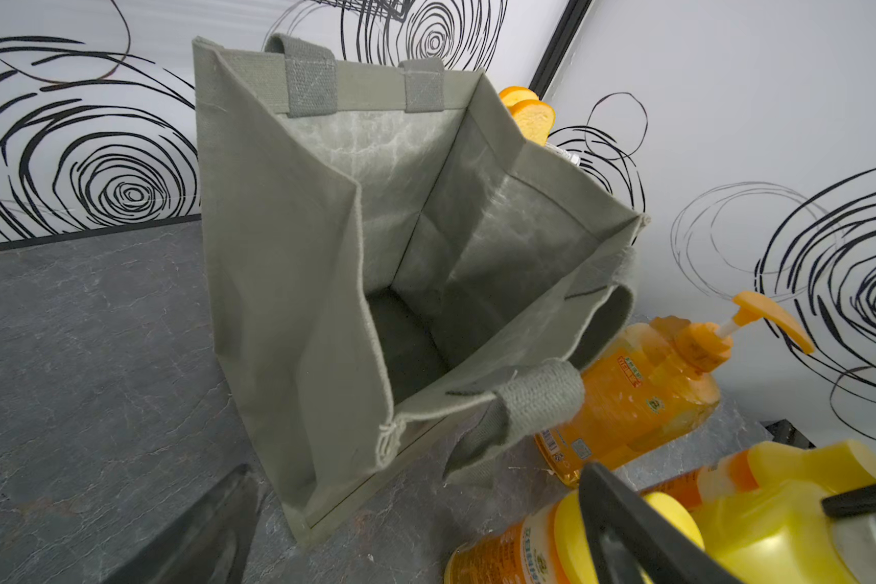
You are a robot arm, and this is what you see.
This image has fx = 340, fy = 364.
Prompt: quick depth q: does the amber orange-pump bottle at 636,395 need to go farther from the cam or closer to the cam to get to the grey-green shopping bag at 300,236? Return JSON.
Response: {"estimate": "closer"}

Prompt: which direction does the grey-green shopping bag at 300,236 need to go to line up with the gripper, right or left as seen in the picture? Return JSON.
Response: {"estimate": "right"}

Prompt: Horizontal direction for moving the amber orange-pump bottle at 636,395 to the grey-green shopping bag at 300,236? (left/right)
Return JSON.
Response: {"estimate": "left"}

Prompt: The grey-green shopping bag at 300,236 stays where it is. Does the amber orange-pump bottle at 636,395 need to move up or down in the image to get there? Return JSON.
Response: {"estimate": "up"}

